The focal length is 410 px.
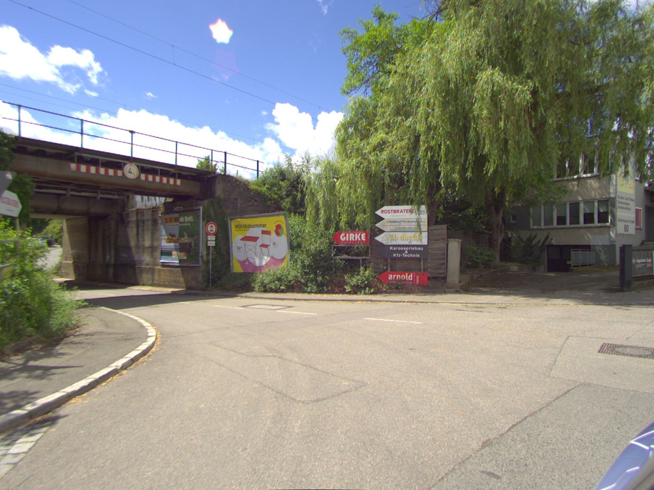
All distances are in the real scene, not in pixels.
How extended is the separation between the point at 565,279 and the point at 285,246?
457 inches

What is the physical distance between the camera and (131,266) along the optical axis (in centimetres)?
2378

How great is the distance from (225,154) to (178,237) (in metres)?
4.79

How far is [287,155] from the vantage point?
21.6m

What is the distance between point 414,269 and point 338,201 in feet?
17.2

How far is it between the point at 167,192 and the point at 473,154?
14813 millimetres

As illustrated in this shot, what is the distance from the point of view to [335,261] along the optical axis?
52.9 ft

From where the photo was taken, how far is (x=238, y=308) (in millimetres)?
12109

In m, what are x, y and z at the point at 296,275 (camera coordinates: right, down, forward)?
(-1.27, 1.19, 16.58)

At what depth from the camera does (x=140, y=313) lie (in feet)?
37.9

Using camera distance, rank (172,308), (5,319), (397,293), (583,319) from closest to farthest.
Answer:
(5,319)
(583,319)
(172,308)
(397,293)

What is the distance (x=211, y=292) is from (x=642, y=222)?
2873cm

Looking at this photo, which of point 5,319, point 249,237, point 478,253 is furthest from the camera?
point 478,253

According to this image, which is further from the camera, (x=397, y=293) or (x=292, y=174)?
(x=292, y=174)

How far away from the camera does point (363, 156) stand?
15792 mm

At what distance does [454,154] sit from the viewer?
555 inches

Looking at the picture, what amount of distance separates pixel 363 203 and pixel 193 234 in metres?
9.36

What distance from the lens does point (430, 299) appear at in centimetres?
1283

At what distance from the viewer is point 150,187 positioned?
18.8 meters

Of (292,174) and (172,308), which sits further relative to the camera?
(292,174)

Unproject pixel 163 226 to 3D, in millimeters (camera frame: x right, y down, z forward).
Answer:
(-8857, -948, 21762)

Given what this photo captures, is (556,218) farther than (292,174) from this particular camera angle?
Yes

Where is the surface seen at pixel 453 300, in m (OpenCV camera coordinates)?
(3.86, 1.64, 12.55)
